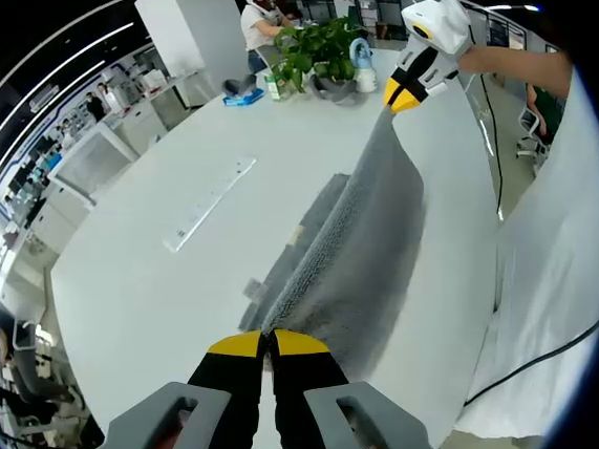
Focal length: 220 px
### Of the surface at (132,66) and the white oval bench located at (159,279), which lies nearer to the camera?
the white oval bench located at (159,279)

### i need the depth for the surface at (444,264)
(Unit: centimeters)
29.4 centimeters

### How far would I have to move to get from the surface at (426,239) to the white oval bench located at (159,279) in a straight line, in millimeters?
492 millimeters

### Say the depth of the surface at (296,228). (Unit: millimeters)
384 millimeters

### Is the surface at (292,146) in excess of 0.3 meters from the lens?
yes

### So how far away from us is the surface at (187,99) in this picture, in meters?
3.097 meters

